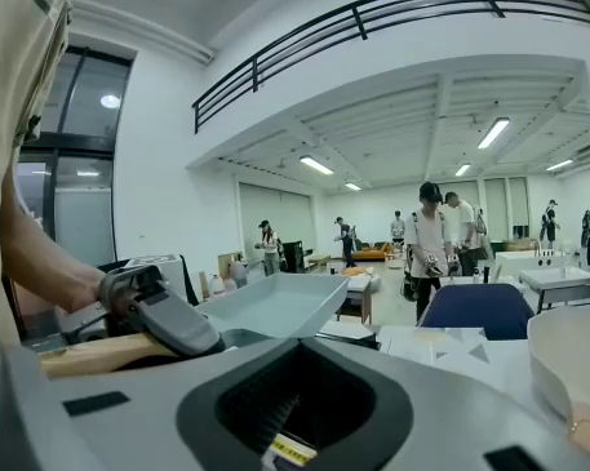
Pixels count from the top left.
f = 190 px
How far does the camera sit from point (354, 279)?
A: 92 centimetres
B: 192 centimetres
B
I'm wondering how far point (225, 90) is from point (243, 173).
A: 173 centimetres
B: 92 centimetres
A
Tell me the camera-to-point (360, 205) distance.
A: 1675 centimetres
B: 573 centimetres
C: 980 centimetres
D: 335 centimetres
B
